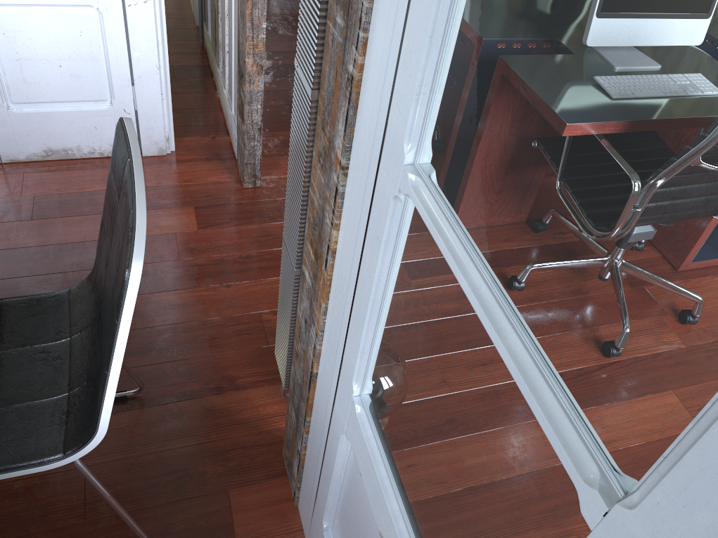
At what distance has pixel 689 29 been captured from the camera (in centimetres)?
33

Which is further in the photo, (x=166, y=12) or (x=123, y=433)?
(x=166, y=12)

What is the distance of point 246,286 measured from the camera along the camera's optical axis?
2.13 metres

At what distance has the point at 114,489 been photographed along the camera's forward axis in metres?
1.59

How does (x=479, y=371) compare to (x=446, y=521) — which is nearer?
(x=479, y=371)

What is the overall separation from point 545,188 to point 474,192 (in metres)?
0.11

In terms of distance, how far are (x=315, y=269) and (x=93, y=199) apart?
1.55m

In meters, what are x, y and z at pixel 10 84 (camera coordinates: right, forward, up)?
(-1.26, 2.22, 0.67)

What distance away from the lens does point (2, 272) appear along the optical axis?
203 centimetres

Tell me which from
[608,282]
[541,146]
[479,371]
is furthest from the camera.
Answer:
[479,371]

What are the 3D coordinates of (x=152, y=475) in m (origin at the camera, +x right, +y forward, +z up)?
(-0.53, 1.62, -0.53)

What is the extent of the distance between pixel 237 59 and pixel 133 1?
0.41 meters

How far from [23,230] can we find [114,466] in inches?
39.6

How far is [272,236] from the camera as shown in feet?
7.63

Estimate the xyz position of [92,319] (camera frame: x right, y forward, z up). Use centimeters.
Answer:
(-56, 132, -11)

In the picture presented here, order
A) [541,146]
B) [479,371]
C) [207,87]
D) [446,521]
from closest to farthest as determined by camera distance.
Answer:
[541,146], [479,371], [446,521], [207,87]

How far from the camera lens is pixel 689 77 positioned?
0.33 metres

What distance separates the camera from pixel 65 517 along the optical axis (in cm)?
152

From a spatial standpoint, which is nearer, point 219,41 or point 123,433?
point 123,433

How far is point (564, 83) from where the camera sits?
1.42 ft

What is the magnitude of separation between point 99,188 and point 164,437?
3.72ft

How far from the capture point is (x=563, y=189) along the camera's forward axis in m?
0.45

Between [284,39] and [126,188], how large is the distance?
2.77 metres
